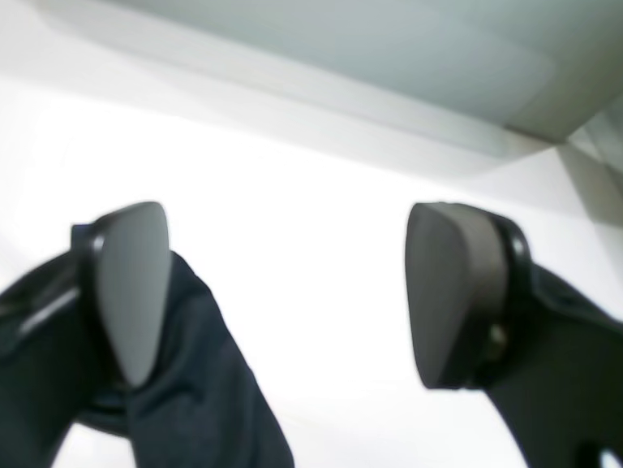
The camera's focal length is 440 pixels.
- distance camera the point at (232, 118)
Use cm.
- 42.1cm
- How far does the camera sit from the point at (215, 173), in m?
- 0.376m
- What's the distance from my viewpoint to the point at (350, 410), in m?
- 0.303m
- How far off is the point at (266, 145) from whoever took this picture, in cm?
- 41.9cm
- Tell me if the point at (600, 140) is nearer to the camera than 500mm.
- no
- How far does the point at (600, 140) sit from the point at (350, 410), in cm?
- 62.0cm
